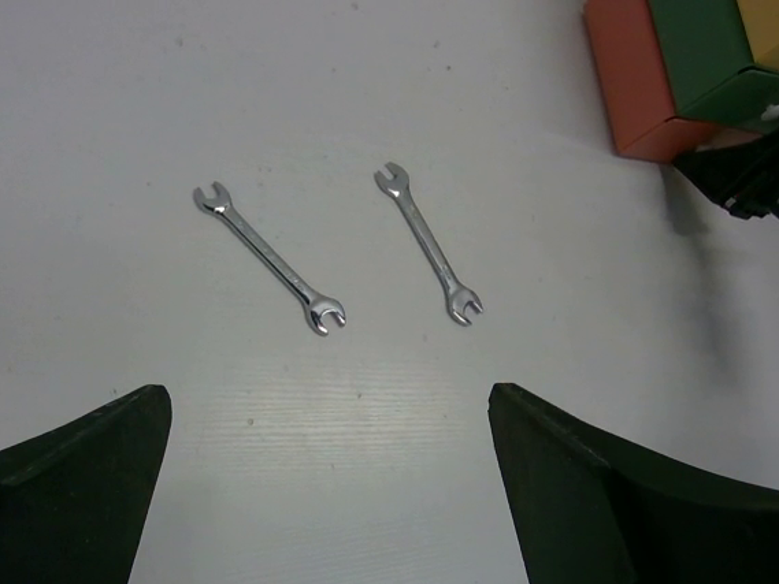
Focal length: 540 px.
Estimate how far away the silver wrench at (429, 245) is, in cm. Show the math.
Actual span ≈ 12.2 cm
Endpoints: (391, 178), (465, 308)
Apparent span = √((465 - 391)² + (308 - 178)²) = 150 px
Distance = focal length · actual span / apparent span = 540 · 12.2 / 150 = 43.9 cm
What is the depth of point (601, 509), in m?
0.085
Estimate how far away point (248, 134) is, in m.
0.394
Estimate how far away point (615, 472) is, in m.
0.082
